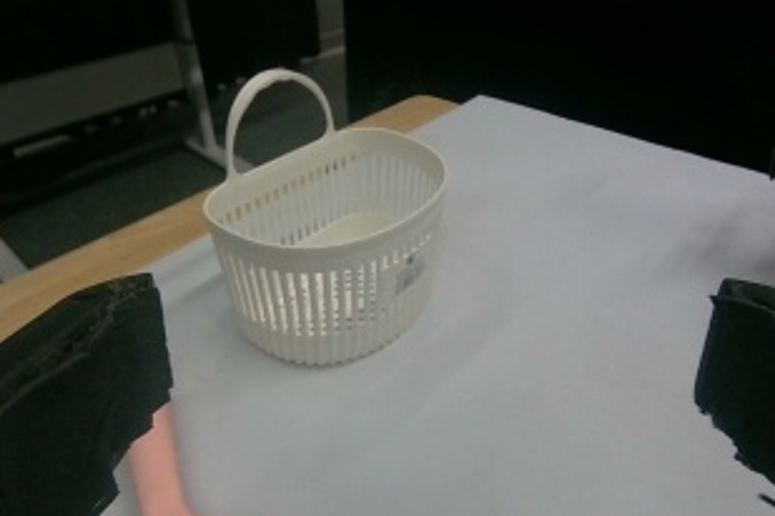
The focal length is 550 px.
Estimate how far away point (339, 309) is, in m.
0.322
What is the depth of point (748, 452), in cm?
8.0
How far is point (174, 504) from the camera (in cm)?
25.7
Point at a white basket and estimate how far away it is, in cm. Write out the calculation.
Position in the image: (324, 219)
Opposite edges: (286, 359), (350, 128)
Apparent size = sqrt((350 - 286)^2 + (359 - 128)^2) = 240 px
Actual size ≈ 17.3 cm
Distance = focal length * actual size / apparent size = 550 * 17.3 / 240 = 39.6 cm
